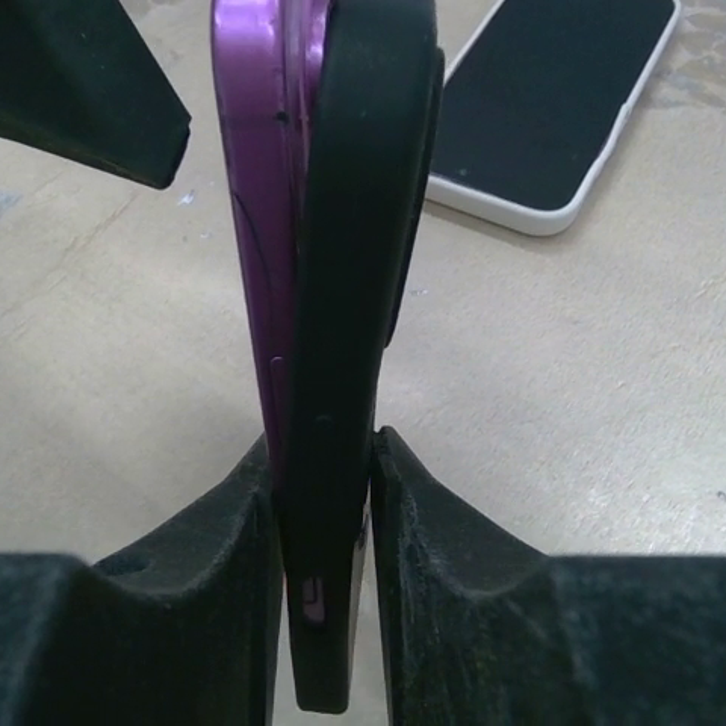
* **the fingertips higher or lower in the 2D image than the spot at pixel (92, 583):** higher
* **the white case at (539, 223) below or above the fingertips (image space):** above
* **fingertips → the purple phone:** 97 mm
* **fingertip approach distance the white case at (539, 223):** 110 mm
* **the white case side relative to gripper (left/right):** right
